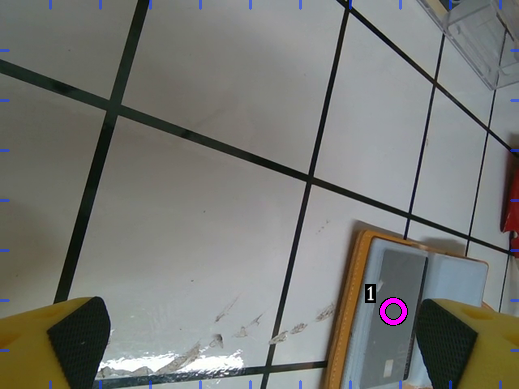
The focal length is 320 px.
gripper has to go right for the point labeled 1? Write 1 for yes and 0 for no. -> 1
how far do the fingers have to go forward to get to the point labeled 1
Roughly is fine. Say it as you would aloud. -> Eight centimetres.
